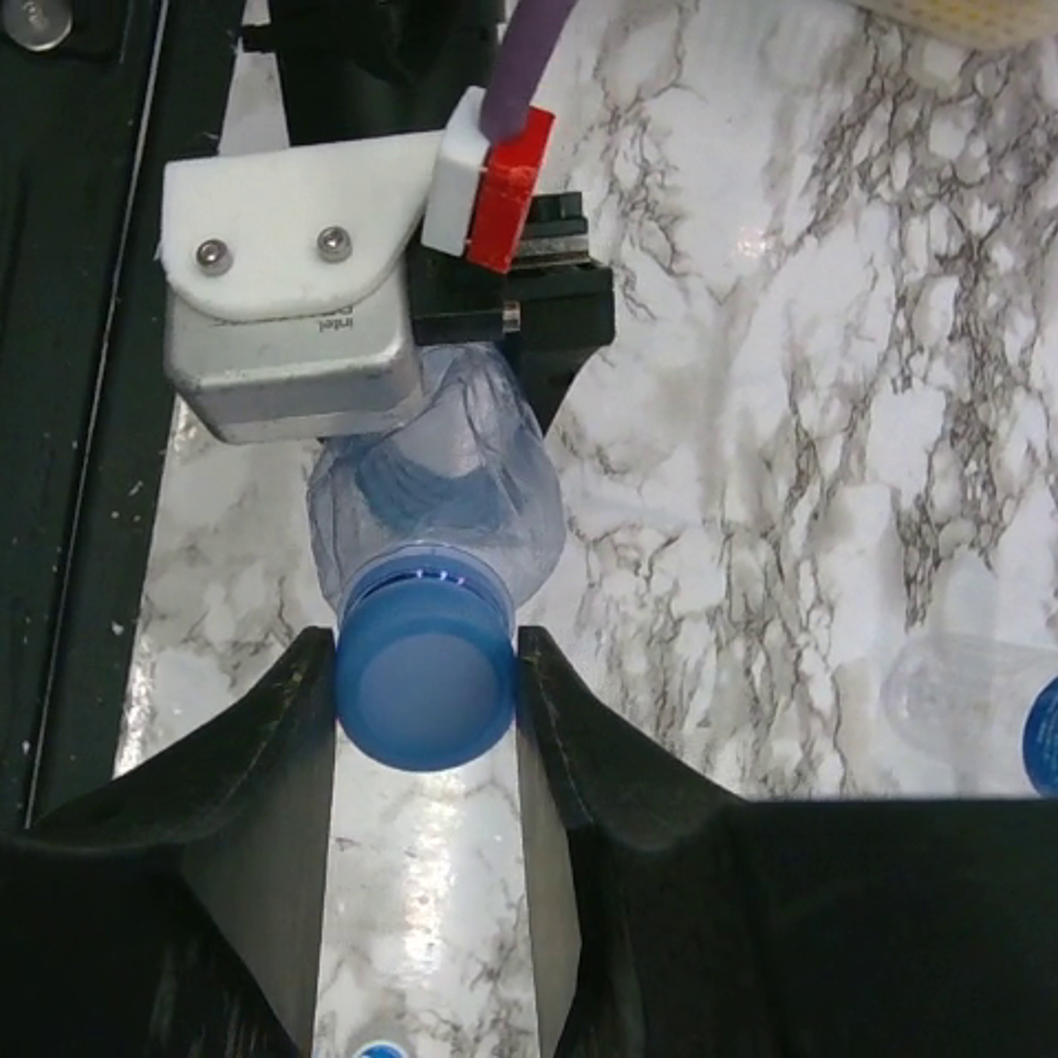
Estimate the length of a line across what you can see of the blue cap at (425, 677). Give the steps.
True size ≈ 3.3 cm
Edges: (425, 569), (425, 770)
Size in the image = 770 - 569 = 201 px
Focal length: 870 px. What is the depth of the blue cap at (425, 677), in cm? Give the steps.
Distance = focal length · true size / size in the image = 870 · 3.3 / 201 = 14.3 cm
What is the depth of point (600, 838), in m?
0.064
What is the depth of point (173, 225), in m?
0.144
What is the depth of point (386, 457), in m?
0.184
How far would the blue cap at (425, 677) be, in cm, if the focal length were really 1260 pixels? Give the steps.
Distance = focal length · true size / size in the image = 1260 · 3.3 / 201 = 20.7 cm
